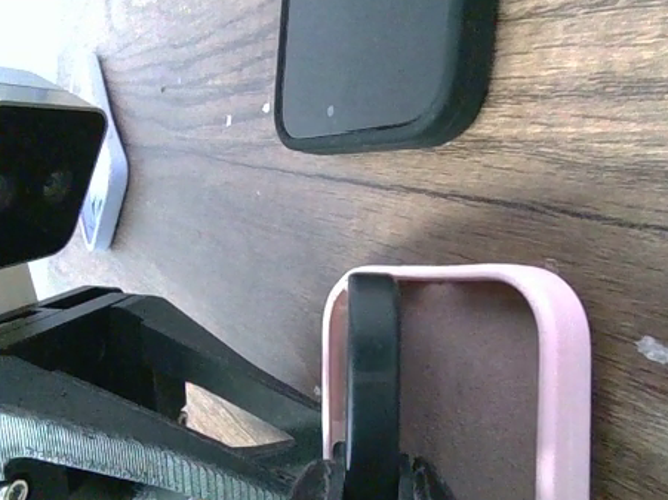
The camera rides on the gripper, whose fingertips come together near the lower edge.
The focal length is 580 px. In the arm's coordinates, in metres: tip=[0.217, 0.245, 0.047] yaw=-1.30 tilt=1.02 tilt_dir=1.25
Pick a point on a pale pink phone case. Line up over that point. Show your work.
Pale pink phone case: pixel (496, 333)
Where the gripper would land: (502, 465)
Gap right in the image ≈ 0.001 m
Gap up in the image ≈ 0.026 m
Image right, in the arm's axes = (cos(yaw), sin(yaw)) = (cos(-1.30), sin(-1.30)) = (0.267, -0.964)
Image up, in the arm's axes = (-sin(yaw), cos(yaw)) = (0.964, 0.267)
Move = gap right × image right + gap up × image up = 0.001 × (0.267, -0.964) + 0.026 × (0.964, 0.267) = (0.025, 0.006) m
Target = tip + move = (0.217, 0.245) + (0.025, 0.006) = (0.242, 0.251) m
Distance to move = √(0.025² + 0.006²) = 0.026 m
Lined up before moving (within 0.02 m)? 0.026 ≥ 0.02, so no
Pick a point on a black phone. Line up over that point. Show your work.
Black phone: pixel (390, 11)
Where the gripper would land: (502, 465)
Gap right in the image ≈ -0.021 m
Gap up in the image ≈ 0.099 m
Image right, in the arm's axes = (cos(yaw), sin(yaw)) = (cos(-1.30), sin(-1.30)) = (0.267, -0.964)
Image up, in the arm's axes = (-sin(yaw), cos(yaw)) = (0.964, 0.267)
Move = gap right × image right + gap up × image up = -0.021 × (0.267, -0.964) + 0.099 × (0.964, 0.267) = (0.090, 0.047) m
Target = tip + move = (0.217, 0.245) + (0.090, 0.047) = (0.307, 0.292) m
Distance to move = √(0.090² + 0.047²) = 0.102 m
Lined up before moving (within 0.02 m)? 0.102 ≥ 0.02, so no
